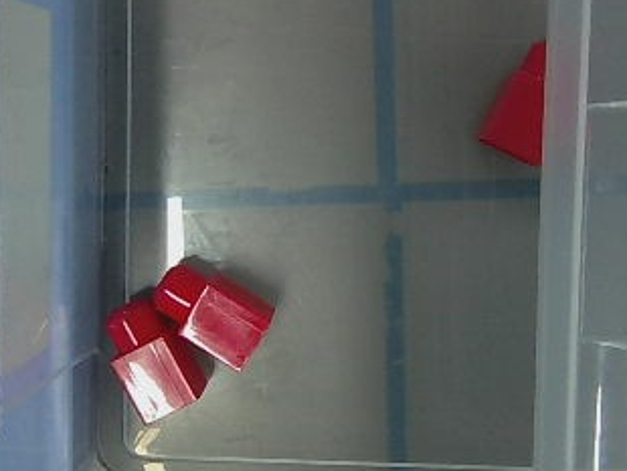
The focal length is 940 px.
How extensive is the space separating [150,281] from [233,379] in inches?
2.64

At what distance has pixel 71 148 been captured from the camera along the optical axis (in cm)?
44.8

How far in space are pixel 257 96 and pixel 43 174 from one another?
120 millimetres

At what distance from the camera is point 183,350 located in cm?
46.2

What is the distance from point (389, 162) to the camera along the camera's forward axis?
481 mm

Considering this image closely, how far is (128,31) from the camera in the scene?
47.2cm

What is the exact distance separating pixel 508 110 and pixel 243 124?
0.132 meters

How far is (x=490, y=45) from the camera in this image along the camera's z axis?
47.3cm

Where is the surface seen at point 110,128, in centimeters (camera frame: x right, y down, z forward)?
(-10.4, -5.5, 47.8)

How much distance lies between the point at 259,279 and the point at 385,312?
0.222 ft

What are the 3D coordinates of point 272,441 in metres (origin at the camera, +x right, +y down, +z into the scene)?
(-0.022, 0.109, 0.497)

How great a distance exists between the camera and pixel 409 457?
0.498 metres

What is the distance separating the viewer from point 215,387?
493 millimetres

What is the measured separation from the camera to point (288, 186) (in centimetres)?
48.2

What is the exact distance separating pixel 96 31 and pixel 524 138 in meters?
0.217

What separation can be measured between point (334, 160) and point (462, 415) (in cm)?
15.0

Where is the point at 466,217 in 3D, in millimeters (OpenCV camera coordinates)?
(79, -9, 484)

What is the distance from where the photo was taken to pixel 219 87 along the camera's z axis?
1.562ft
